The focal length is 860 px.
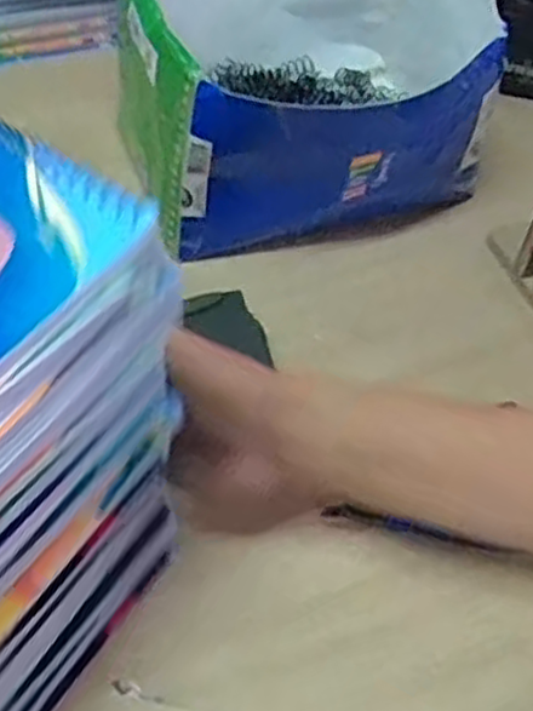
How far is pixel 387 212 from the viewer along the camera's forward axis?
1.900 ft

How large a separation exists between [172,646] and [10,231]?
232 mm

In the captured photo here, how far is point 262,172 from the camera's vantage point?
0.493m

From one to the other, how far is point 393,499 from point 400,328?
0.562 ft

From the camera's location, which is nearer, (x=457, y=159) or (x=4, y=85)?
(x=457, y=159)

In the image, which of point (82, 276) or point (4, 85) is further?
point (4, 85)

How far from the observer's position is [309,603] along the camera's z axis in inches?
16.45

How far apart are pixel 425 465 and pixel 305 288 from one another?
189 mm

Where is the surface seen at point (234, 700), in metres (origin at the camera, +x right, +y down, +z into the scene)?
(-0.015, 0.148, 0.389)

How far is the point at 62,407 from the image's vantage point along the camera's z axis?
23.9cm

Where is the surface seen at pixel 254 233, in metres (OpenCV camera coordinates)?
(-0.008, -0.079, 0.546)

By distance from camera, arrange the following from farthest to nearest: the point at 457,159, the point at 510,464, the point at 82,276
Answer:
the point at 457,159 → the point at 510,464 → the point at 82,276

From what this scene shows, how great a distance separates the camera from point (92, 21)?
0.680 m

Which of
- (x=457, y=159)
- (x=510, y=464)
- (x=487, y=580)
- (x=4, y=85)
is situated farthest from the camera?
(x=4, y=85)

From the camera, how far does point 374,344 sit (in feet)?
1.724

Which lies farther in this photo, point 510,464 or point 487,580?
point 487,580

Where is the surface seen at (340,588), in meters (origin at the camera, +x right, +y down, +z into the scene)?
(0.034, 0.109, 0.424)

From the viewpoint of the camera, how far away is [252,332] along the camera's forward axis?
49.4 cm

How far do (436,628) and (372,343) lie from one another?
0.560 feet

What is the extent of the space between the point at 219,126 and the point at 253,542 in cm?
21.9

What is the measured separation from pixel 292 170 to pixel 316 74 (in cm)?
21.0

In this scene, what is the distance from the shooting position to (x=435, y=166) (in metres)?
0.545

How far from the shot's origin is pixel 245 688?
0.392 meters
